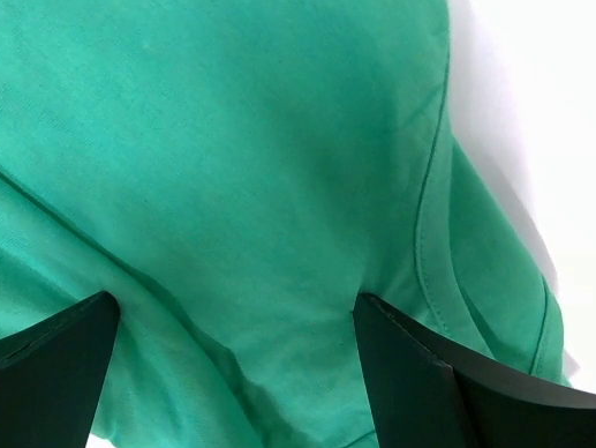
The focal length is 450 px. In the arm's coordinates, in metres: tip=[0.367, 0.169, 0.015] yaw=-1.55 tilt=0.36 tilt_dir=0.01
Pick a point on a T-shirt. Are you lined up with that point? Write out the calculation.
T-shirt: pixel (223, 150)
Spot straight below the gripper: (234, 303)
Offset right in the image ≈ -0.002 m
Offset up in the image ≈ 0.052 m
Image right, in the arm's axes = (cos(yaw), sin(yaw)) = (cos(-1.55), sin(-1.55)) = (0.021, -1.000)
Image up, in the arm's axes = (-sin(yaw), cos(yaw)) = (1.000, 0.021)
Move = offset right * image right + offset up * image up = -0.002 * (0.021, -1.000) + 0.052 * (1.000, 0.021) = (0.052, 0.003) m
Goal = tip + move = (0.367, 0.169) + (0.052, 0.003) = (0.419, 0.172) m
Length of the move = sqrt(0.052^2 + 0.003^2) = 0.052 m
Lined up (within 0.02 m)? 0.052 >= 0.02, so no
